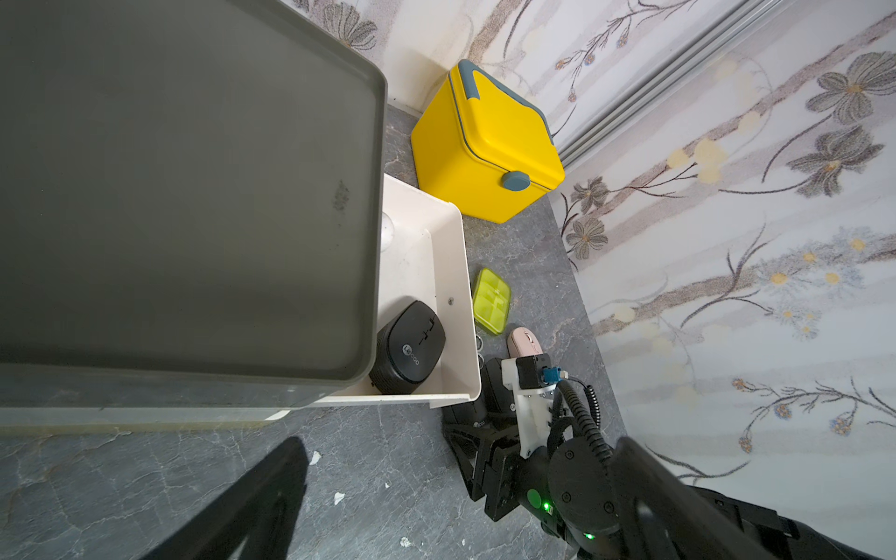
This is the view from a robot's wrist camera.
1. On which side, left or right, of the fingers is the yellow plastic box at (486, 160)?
Right
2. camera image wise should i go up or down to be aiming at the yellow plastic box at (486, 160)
Up
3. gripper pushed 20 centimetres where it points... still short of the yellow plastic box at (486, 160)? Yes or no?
Yes
